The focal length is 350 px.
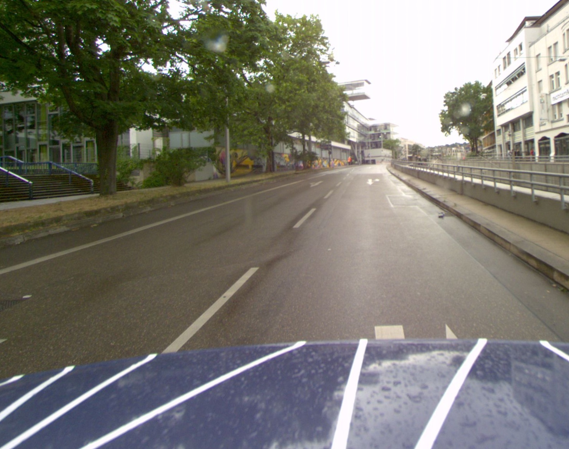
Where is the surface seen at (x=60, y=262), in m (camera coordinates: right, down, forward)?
(-3.89, 0.58, 7.71)

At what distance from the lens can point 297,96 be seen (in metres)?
24.9

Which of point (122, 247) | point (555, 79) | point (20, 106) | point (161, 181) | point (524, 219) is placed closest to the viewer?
point (524, 219)

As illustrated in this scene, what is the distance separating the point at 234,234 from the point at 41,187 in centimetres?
2107

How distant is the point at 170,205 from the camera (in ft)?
48.4

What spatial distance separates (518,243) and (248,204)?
11.0 m

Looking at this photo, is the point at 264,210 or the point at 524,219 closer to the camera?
the point at 524,219

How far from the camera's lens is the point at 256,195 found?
59.4ft

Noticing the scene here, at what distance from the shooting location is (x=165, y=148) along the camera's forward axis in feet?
100

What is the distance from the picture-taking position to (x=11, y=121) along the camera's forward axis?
141 feet

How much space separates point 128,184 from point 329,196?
1907cm

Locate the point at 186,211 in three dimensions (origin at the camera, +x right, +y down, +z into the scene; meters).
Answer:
(-3.24, -0.54, 13.58)

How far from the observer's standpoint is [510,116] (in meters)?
45.8

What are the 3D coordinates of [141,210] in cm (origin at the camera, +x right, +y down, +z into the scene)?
(-471, -62, 1376)

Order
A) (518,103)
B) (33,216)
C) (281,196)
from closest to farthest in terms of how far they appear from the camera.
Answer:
(33,216) < (281,196) < (518,103)

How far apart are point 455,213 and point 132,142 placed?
105 ft

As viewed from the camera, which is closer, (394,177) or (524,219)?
(524,219)

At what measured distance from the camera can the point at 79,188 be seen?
1045 inches

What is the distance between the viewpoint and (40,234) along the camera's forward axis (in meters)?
10.1

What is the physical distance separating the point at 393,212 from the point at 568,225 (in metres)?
5.56

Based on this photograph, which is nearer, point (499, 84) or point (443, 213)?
point (443, 213)

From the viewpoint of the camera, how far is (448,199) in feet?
35.3

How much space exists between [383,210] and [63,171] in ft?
94.6
